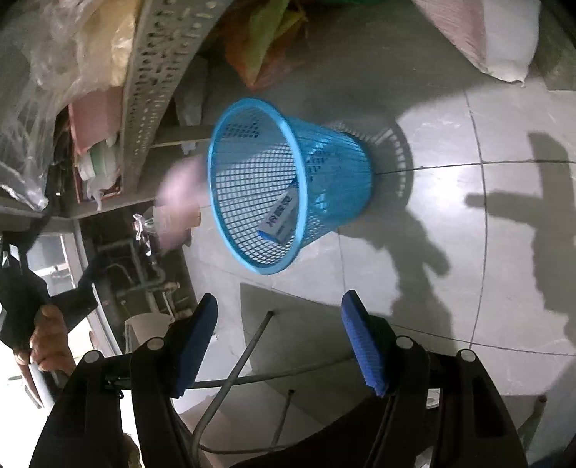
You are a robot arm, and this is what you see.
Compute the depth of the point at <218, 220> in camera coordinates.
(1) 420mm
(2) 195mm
1
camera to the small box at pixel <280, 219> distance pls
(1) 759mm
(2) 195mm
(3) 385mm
3
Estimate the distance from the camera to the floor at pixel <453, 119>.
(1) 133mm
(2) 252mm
2
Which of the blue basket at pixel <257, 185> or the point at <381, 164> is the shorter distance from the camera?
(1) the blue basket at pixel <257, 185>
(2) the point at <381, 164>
2
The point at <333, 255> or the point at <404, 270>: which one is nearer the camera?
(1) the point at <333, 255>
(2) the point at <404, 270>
2
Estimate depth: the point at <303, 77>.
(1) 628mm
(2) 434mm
2
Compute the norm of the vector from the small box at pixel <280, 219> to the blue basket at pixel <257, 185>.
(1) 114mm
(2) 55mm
1
